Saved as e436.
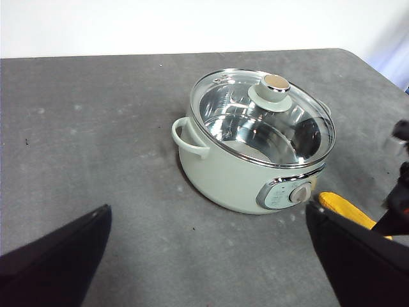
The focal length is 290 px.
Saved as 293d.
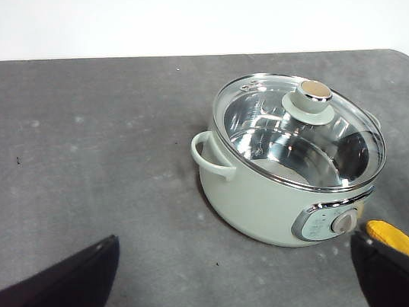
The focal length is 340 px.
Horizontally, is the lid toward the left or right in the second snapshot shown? right
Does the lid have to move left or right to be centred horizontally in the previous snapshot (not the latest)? left
